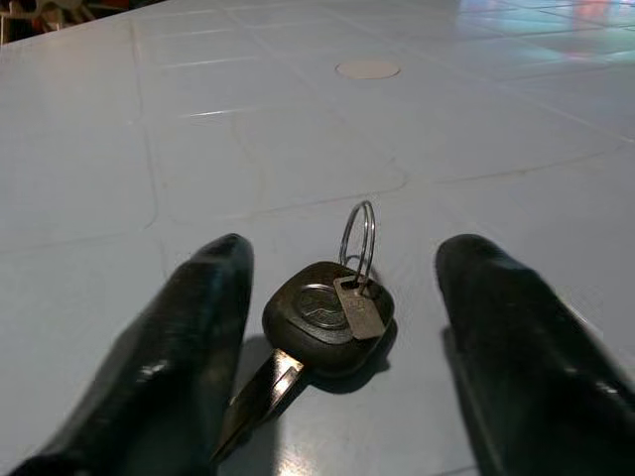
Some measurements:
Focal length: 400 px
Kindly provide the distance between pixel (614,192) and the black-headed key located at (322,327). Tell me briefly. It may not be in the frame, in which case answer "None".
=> distance from pixel (614,192) to the black-headed key located at (322,327) is roughly 5.4 in
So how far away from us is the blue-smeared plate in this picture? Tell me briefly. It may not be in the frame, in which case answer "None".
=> None
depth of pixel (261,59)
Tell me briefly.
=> Measured from the camera, pixel (261,59) is 13.1 in away.
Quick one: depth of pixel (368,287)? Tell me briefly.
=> The distance from the camera to pixel (368,287) is 4.6 in.
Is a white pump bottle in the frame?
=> no
